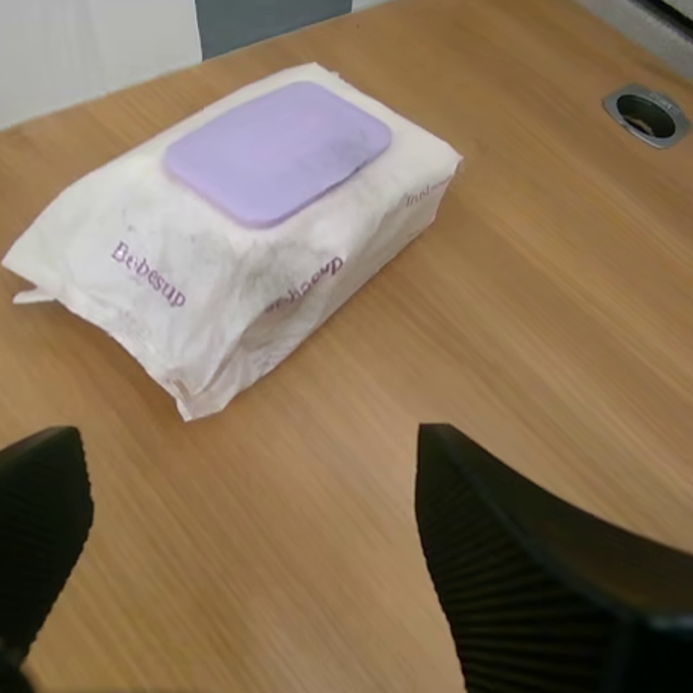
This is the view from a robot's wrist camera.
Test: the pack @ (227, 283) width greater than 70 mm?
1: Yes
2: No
1

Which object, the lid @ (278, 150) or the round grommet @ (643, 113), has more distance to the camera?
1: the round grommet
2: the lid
1

